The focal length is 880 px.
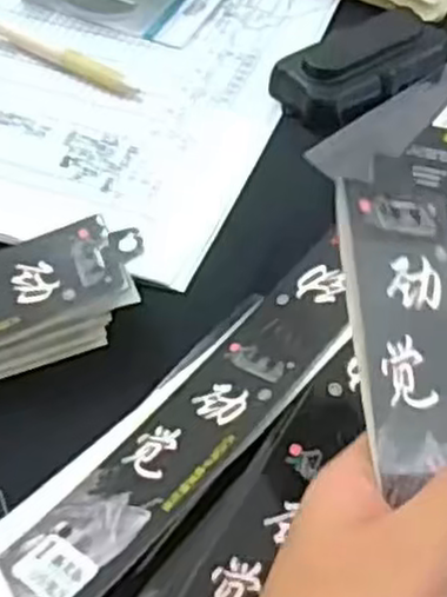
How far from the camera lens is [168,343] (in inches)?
15.72

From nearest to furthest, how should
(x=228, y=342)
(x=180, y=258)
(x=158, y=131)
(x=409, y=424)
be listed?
(x=409, y=424) → (x=228, y=342) → (x=180, y=258) → (x=158, y=131)

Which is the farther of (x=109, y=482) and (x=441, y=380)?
(x=109, y=482)

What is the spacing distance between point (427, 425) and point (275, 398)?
0.284 ft

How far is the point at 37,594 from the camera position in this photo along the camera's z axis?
314 millimetres

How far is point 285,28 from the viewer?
0.540m

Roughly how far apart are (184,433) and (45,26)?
0.976ft

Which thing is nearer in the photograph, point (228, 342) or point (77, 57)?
point (228, 342)

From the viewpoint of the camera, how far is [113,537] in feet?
1.072

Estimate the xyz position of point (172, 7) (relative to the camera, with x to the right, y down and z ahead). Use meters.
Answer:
(-0.031, -0.179, 0.553)

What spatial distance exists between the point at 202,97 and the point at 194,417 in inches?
8.53

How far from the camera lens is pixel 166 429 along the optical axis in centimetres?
35.9

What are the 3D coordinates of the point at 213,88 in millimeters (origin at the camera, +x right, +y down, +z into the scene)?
(-5, -119, 508)

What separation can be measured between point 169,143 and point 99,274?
124mm

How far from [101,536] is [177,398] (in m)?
0.068

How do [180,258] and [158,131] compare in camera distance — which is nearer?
[180,258]

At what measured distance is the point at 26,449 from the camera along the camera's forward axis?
1.220ft

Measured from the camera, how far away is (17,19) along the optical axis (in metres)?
0.546

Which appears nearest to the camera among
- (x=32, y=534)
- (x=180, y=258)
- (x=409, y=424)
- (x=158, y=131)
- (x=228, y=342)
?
(x=409, y=424)

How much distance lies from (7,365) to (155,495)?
9.5 centimetres

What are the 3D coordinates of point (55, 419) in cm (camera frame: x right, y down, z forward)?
(-6.9, 5.1, 38.0)

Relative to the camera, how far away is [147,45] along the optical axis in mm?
532

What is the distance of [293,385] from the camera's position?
0.355 m
